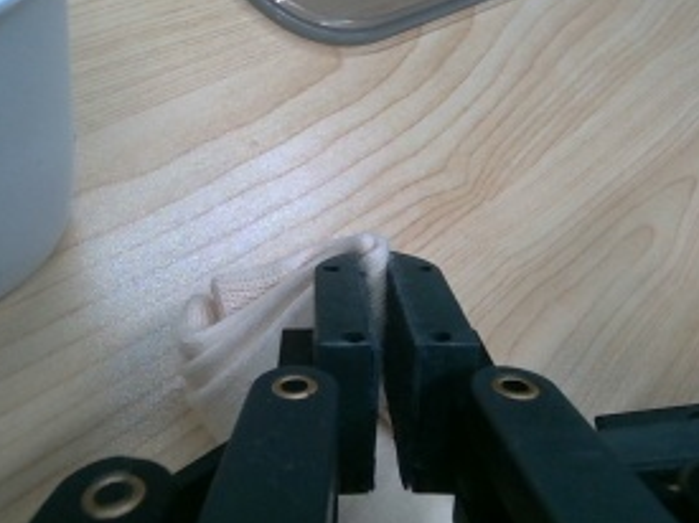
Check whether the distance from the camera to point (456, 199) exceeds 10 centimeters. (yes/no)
yes

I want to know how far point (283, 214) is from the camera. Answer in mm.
around 160 millimeters

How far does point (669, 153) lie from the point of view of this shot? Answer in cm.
around 24.9 centimeters

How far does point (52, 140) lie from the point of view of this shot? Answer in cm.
around 9.5 centimeters

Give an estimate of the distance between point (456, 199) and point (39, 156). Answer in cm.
around 13.1 centimeters

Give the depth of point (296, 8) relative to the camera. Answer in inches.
around 8.0 inches

